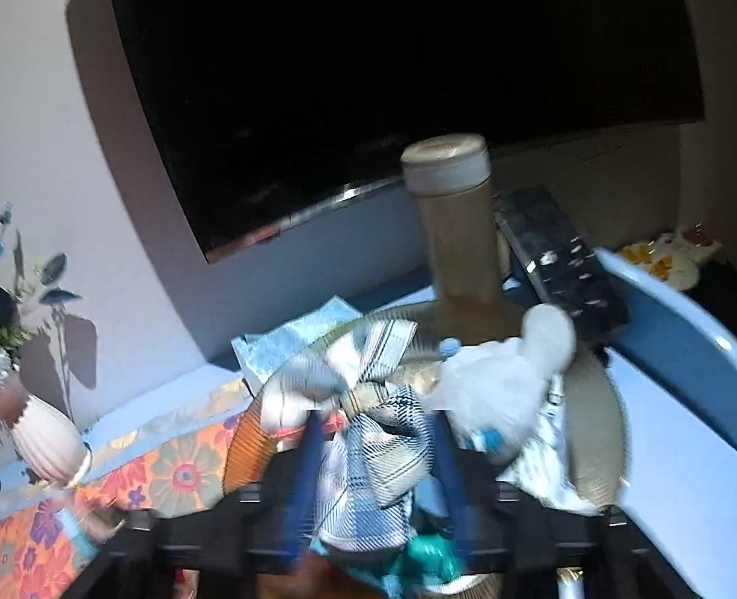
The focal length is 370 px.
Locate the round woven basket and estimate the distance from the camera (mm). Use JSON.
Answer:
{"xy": [598, 442], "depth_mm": 181}

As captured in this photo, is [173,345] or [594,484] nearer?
[594,484]

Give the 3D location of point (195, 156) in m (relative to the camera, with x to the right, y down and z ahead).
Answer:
(-0.152, -0.129, 0.285)

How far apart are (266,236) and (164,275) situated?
0.18 metres

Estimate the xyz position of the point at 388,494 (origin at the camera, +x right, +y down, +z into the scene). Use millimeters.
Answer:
(6, 60, 103)

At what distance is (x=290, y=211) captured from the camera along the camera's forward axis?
335 millimetres

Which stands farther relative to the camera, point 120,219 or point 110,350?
point 110,350

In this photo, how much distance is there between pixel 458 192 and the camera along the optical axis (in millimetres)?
271

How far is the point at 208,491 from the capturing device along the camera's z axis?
0.28 metres

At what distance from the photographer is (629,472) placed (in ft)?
0.66

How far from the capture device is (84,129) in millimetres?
301

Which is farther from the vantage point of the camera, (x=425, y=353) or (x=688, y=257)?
(x=688, y=257)

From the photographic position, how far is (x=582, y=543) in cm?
5.8

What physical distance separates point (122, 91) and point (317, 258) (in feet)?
1.09

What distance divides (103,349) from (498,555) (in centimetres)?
53.2

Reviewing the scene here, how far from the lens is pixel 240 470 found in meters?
0.23

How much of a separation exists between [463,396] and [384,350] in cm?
5.7

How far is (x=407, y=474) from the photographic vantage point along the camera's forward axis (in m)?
0.10
